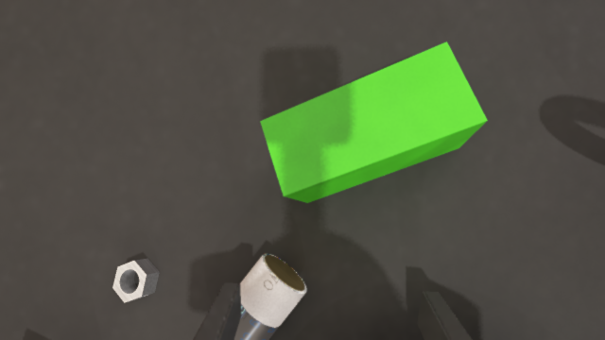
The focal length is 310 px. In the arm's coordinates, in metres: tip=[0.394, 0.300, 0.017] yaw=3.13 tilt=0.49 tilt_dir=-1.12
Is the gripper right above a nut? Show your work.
Nut: at (128, 280)
Going straight down, the gripper lands at: (338, 290)
Offset right in the picture ~ -0.116 m
Offset up in the picture ~ -0.003 m
Picture right, in the arm's axes = (cos(yaw), sin(yaw)) = (cos(3.13), sin(3.13)) = (-1.000, 0.012)
Picture up, in the arm's axes = (-sin(yaw), cos(yaw)) = (-0.012, -1.000)
Move = offset right * picture right + offset up * picture up = -0.116 * (-1.000, 0.012) + (-0.003) * (-0.012, -1.000) = (0.116, 0.002) m
New position = tip + move = (0.394, 0.300) + (0.116, 0.002) = (0.510, 0.302) m
Length of the move = sqrt(0.116**2 + 0.002**2) = 0.116 m
Lined up (within 0.02 m)? 0.116 >= 0.02, so no
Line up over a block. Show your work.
Block: at (373, 126)
Going straight down, the gripper lands at: (338, 290)
Offset right in the picture ~ 0.018 m
Offset up in the picture ~ 0.068 m
Picture right, in the arm's axes = (cos(yaw), sin(yaw)) = (cos(3.13), sin(3.13)) = (-1.000, 0.012)
Picture up, in the arm's axes = (-sin(yaw), cos(yaw)) = (-0.012, -1.000)
Move = offset right * picture right + offset up * picture up = 0.018 * (-1.000, 0.012) + 0.068 * (-0.012, -1.000) = (-0.019, -0.068) m
New position = tip + move = (0.394, 0.300) + (-0.019, -0.068) = (0.375, 0.232) m
Length of the move = sqrt((-0.019)**2 + (-0.068)**2) = 0.071 m
Lined up before the move (within 0.02 m)? 0.071 >= 0.02, so no
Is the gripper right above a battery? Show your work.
Battery: at (267, 297)
Going straight down, the gripper lands at: (338, 290)
Offset right in the picture ~ -0.026 m
Offset up in the picture ~ 0.000 m
Picture right, in the arm's axes = (cos(yaw), sin(yaw)) = (cos(3.13), sin(3.13)) = (-1.000, 0.012)
Picture up, in the arm's axes = (-sin(yaw), cos(yaw)) = (-0.012, -1.000)
Move = offset right * picture right + offset up * picture up = -0.026 * (-1.000, 0.012) + 0.000 * (-0.012, -1.000) = (0.026, 0.000) m
New position = tip + move = (0.394, 0.300) + (0.026, 0.000) = (0.420, 0.300) m
Length of the move = sqrt(0.026**2 + 0.000**2) = 0.026 m
Lined up (within 0.02 m)? 0.026 >= 0.02, so no
